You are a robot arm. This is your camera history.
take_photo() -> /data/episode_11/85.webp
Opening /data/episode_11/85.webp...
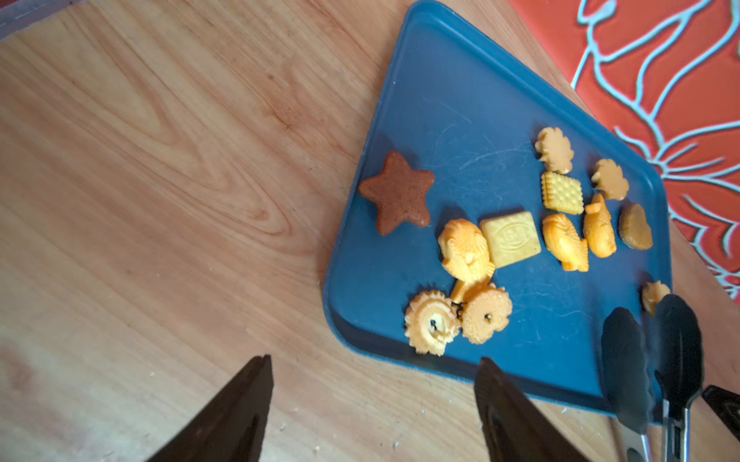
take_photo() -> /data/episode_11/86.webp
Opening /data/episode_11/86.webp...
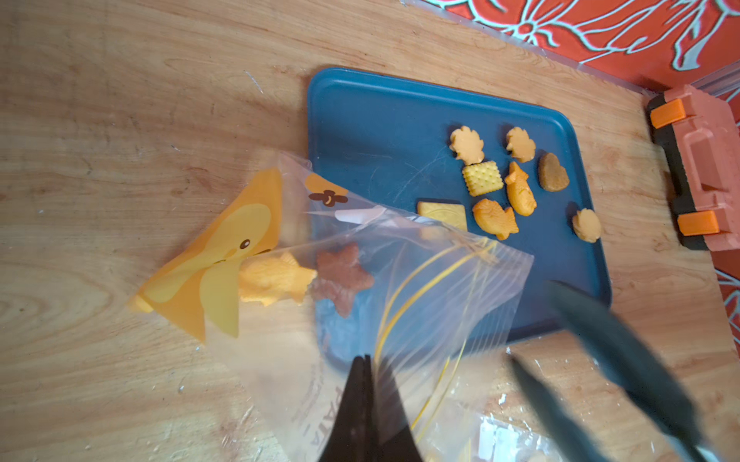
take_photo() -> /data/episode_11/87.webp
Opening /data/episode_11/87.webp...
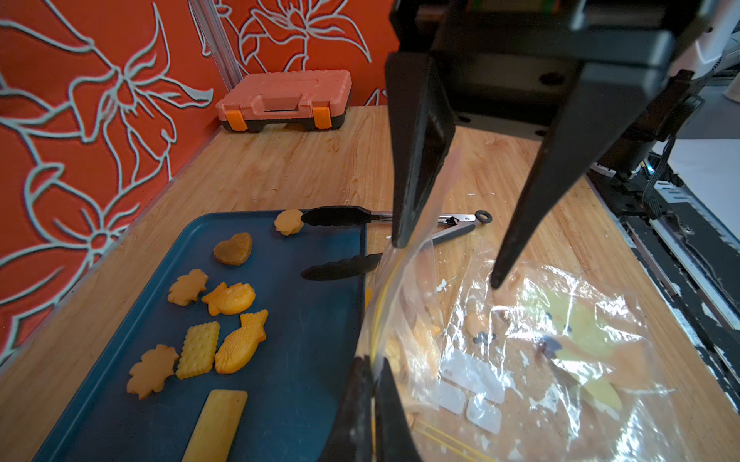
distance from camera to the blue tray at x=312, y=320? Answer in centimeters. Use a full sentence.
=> The distance from the camera to the blue tray at x=312, y=320 comes out to 28.3 centimetres.
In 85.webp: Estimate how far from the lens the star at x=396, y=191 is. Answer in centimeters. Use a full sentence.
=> From where the picture was taken, the star at x=396, y=191 is about 16.6 centimetres away.
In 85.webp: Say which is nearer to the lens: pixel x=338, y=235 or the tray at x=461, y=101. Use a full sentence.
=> Comparing pixel x=338, y=235 and the tray at x=461, y=101, the smaller distance from the camera belongs to pixel x=338, y=235.
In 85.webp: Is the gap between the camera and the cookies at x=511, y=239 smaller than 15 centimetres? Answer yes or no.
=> no
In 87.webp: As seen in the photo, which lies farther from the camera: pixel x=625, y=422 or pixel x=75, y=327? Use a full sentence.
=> Between pixel x=625, y=422 and pixel x=75, y=327, the object deeper in the scene is pixel x=75, y=327.
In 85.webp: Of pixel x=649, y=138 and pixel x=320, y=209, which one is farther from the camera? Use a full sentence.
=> Of pixel x=320, y=209 and pixel x=649, y=138, the more distant from the viewpoint is pixel x=649, y=138.
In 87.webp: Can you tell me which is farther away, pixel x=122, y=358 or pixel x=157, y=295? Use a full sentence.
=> Out of pixel x=122, y=358 and pixel x=157, y=295, the one further from the camera is pixel x=157, y=295.
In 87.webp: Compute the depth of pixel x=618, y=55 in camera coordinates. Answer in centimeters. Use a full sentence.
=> The z-distance from the camera to pixel x=618, y=55 is 8.1 centimetres.
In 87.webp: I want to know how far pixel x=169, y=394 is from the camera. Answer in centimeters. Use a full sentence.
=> The distance from the camera to pixel x=169, y=394 comes out to 24.5 centimetres.
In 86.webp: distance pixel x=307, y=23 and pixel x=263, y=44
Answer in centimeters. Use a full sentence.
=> The vector from pixel x=307, y=23 to pixel x=263, y=44 has a length of 5.5 centimetres.
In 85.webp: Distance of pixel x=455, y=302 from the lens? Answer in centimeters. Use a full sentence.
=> The z-distance from the camera to pixel x=455, y=302 is 18.2 centimetres.
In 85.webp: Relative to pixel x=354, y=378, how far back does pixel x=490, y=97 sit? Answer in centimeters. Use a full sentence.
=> Relative to pixel x=354, y=378, pixel x=490, y=97 is further back by 8.5 centimetres.
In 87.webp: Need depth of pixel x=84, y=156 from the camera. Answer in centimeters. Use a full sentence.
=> The distance between the lens and pixel x=84, y=156 is 37.8 centimetres.
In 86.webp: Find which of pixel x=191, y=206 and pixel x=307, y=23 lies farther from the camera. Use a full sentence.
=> Of pixel x=191, y=206 and pixel x=307, y=23, the one farther from the camera is pixel x=307, y=23.
